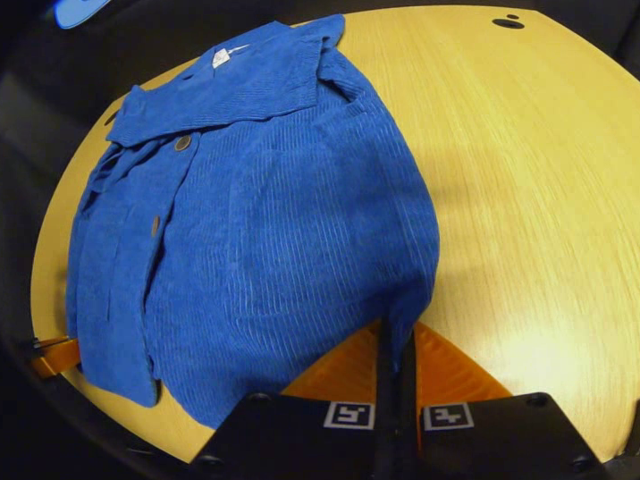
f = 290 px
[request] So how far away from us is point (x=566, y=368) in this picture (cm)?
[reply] 9.8 centimetres
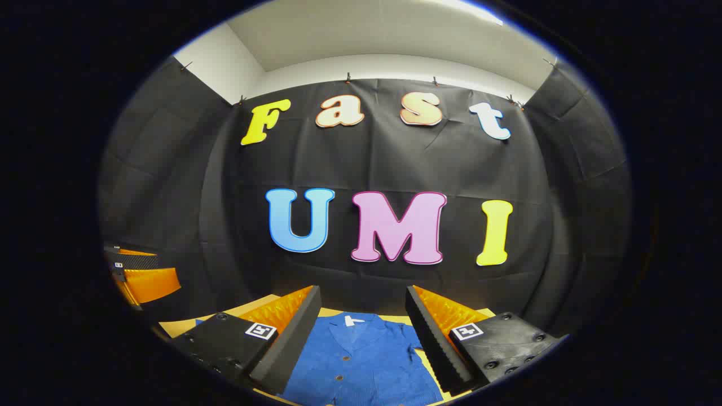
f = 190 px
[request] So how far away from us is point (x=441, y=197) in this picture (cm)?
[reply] 66.9 centimetres
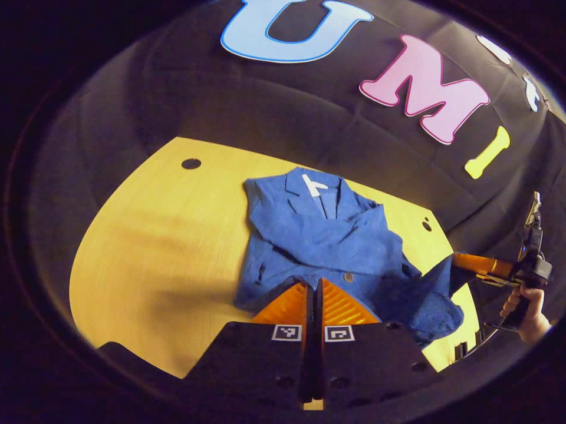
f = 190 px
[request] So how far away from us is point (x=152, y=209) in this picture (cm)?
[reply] 33.6 centimetres
